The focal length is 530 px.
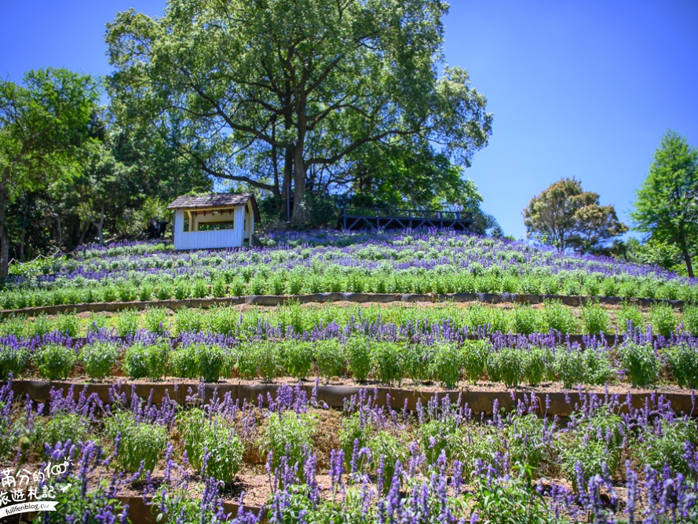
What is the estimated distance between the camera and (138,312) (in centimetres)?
1170

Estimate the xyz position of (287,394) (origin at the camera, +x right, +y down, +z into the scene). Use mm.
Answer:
(-606, 1315, 5228)

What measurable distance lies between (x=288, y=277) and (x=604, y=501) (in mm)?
9968

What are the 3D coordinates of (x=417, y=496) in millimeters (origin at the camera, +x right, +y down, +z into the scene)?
(444, 1518, 3416)

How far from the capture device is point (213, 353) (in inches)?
260

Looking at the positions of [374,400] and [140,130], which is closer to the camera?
[374,400]

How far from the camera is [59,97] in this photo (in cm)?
2074

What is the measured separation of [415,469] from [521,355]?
2.58 metres

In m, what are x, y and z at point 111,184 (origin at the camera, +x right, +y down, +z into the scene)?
(-14.41, -4.72, 32.15)

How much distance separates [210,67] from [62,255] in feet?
41.0

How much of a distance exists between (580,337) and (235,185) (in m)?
37.6

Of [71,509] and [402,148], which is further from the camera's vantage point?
[402,148]

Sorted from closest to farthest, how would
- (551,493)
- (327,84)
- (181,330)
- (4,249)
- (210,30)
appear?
(551,493), (181,330), (4,249), (210,30), (327,84)

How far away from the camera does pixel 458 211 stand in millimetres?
29653

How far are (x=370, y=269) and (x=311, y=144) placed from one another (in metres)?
24.0

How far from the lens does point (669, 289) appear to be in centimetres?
1205

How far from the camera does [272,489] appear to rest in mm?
4165

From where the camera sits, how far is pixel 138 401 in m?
5.70

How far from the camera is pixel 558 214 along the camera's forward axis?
46566 mm

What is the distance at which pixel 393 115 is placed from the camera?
31.7 m

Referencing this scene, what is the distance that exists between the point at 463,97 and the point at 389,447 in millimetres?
29891

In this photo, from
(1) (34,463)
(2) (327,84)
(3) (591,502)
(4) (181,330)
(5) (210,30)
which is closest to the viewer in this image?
(3) (591,502)

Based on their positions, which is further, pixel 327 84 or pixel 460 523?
pixel 327 84
